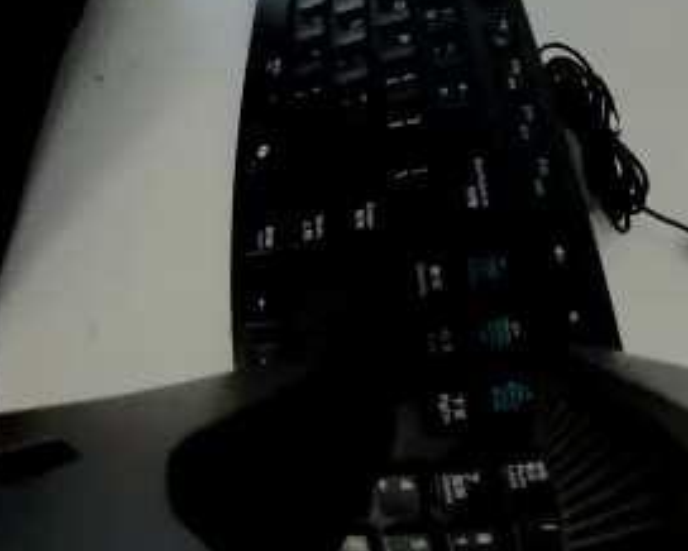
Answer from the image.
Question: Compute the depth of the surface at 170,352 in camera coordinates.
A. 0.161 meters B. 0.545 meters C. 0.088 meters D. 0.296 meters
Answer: A.

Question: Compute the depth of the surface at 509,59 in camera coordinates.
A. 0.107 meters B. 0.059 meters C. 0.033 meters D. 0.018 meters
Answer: A.

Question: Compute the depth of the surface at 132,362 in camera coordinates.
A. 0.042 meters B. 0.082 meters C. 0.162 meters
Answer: C.

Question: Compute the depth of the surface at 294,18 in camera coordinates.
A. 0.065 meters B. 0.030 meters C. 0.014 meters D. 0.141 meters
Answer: D.

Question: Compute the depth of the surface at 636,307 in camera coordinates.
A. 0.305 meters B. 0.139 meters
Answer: B.

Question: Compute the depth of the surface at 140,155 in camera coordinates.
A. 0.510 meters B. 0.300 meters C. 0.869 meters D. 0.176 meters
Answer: D.

